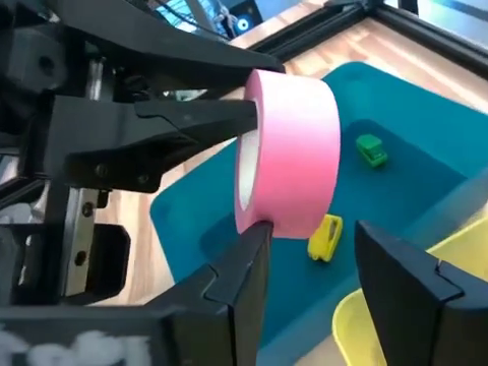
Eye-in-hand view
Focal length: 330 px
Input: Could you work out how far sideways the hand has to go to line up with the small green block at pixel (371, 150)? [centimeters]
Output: About 7.3 cm right, I think.
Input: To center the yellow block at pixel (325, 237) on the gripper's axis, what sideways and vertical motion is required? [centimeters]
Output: It's 2.2 cm right and 8.8 cm down.
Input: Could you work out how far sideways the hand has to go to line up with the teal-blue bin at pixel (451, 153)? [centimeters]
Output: About 13.6 cm right, I think.
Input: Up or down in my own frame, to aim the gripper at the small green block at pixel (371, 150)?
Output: It's down.
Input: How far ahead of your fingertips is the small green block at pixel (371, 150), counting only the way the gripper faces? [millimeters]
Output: Looks like 223 mm.
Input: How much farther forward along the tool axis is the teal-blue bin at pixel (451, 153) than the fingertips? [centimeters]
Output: Still 18.9 cm.
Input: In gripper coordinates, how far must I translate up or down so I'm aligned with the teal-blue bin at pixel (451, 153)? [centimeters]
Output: The gripper should go 2.2 cm down.
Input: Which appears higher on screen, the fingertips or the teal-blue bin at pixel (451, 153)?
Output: The teal-blue bin at pixel (451, 153) is higher in the image.
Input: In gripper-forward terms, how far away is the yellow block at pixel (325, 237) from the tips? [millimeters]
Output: 155 mm in the pointing direction.
